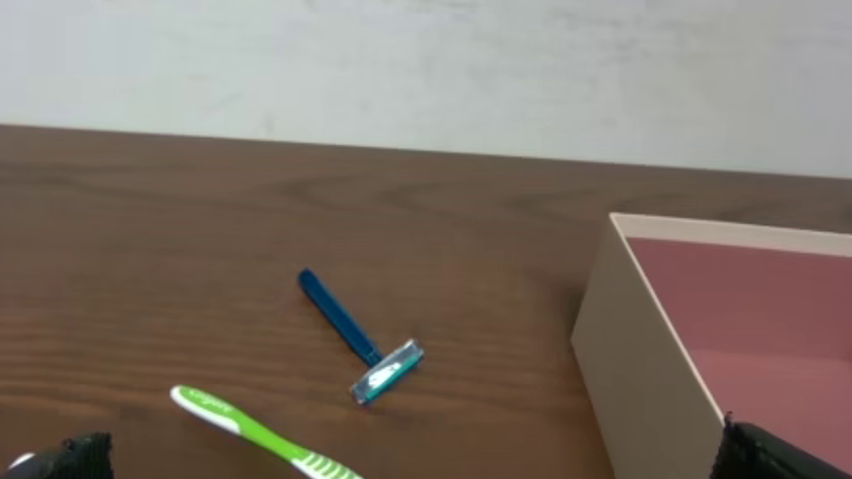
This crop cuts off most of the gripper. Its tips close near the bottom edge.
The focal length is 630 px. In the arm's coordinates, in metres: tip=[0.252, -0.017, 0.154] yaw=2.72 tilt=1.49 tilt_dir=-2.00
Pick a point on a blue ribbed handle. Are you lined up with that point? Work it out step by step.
Blue ribbed handle: at (331, 308)
Spot straight below the gripper: below the image
Offset right in the image: about -0.023 m
Offset up in the image: about 0.242 m
Image right, in the arm's axes = (cos(yaw), sin(yaw)) = (cos(2.72), sin(2.72)) = (-0.912, 0.409)
Image up, in the arm's axes = (-sin(yaw), cos(yaw)) = (-0.409, -0.912)
Move = offset right * image right + offset up * image up = -0.023 * (-0.912, 0.409) + 0.242 * (-0.409, -0.912) = (-0.078, -0.230) m
Goal = tip + move = (0.252, -0.017) + (-0.078, -0.230) = (0.174, -0.247) m
Distance to move = sqrt((-0.078)^2 + (-0.230)^2) = 0.243 m
Lined up (within 0.02 m)? 0.243 >= 0.02, so no
